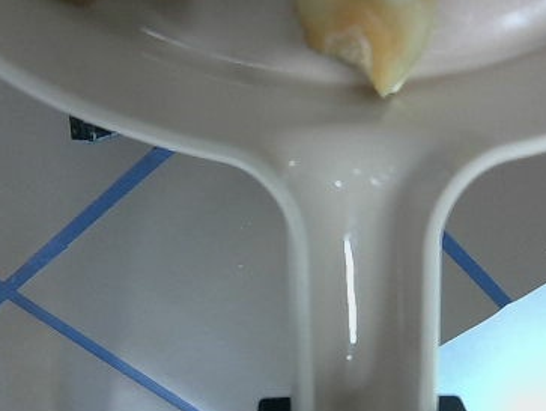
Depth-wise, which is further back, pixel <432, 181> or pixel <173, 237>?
Pixel <173, 237>

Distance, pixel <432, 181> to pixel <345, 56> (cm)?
4.3 cm

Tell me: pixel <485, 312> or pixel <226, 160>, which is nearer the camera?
Pixel <226, 160>

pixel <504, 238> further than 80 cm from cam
No

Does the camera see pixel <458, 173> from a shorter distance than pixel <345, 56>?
Yes

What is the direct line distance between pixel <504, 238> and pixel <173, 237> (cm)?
20.4 cm

